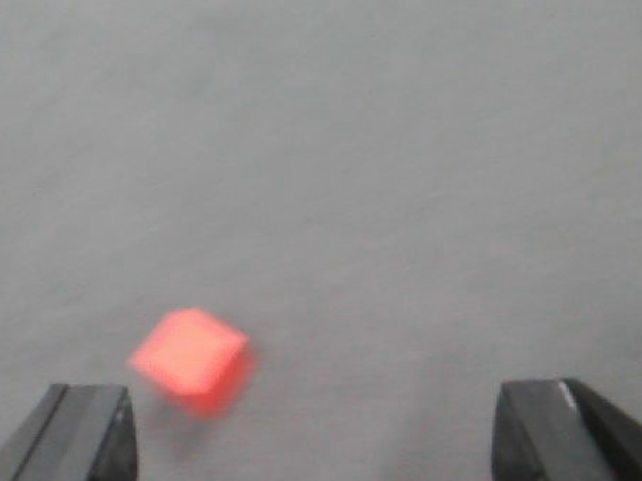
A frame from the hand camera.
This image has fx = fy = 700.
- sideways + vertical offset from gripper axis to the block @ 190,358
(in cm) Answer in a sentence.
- To center the block @ 190,358 on the tool axis, the gripper moves 5.4 cm to the left and 10.8 cm down.
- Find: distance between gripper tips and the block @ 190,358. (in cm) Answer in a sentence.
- Distance from the claw tips to the block @ 190,358 is estimated at 23.0 cm.
